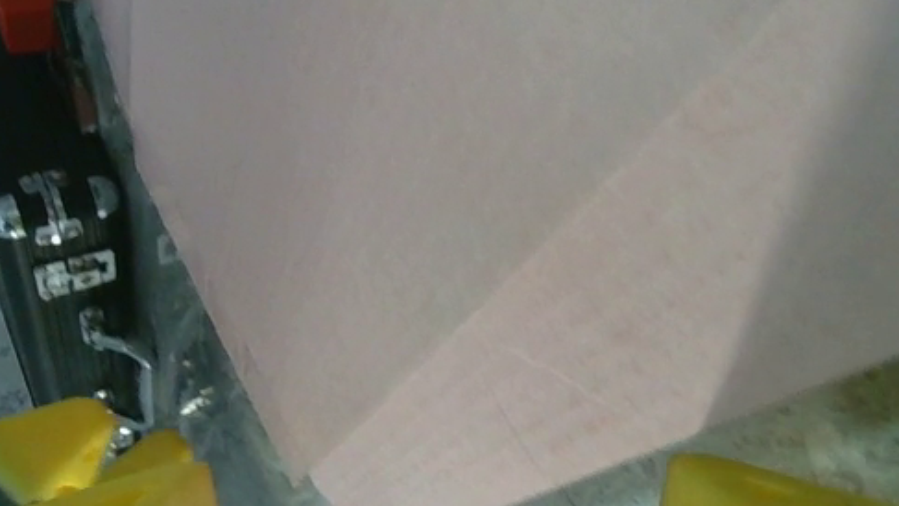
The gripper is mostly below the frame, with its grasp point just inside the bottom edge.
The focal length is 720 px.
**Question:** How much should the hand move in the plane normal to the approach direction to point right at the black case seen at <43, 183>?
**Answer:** left: 0.199 m and down: 0.066 m

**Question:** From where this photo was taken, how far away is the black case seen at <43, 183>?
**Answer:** 0.366 m

